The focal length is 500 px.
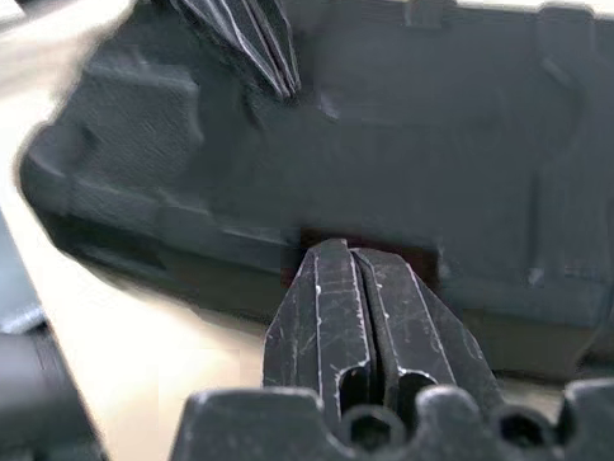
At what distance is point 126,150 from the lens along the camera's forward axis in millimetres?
147

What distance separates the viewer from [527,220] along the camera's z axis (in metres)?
0.119

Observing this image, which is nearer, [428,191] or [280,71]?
[428,191]

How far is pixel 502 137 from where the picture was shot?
13.5 cm

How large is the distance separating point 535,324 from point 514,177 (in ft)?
0.127

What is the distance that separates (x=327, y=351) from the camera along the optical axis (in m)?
0.063

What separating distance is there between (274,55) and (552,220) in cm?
8.9

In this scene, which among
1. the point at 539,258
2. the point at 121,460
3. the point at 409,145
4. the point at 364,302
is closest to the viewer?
the point at 364,302

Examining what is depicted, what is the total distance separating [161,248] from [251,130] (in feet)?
0.137

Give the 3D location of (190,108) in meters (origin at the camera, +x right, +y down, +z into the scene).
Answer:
(-0.035, -0.036, 0.152)

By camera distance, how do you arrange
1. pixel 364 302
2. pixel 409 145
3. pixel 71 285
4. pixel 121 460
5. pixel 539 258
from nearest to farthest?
pixel 364 302 → pixel 539 258 → pixel 409 145 → pixel 121 460 → pixel 71 285

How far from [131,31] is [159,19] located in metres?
0.010

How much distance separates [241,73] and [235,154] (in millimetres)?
30

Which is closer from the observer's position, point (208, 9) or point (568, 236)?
point (568, 236)

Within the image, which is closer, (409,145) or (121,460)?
(409,145)

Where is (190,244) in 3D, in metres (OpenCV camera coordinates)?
(-0.029, 0.003, 0.128)

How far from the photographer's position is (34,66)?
0.859ft

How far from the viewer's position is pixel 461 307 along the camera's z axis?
110mm

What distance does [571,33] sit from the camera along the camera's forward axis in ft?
0.521

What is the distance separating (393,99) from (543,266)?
0.210ft

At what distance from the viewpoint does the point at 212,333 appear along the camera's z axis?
178 millimetres

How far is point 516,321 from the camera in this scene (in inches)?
4.32

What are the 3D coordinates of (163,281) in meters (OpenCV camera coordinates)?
(-0.043, 0.015, 0.150)
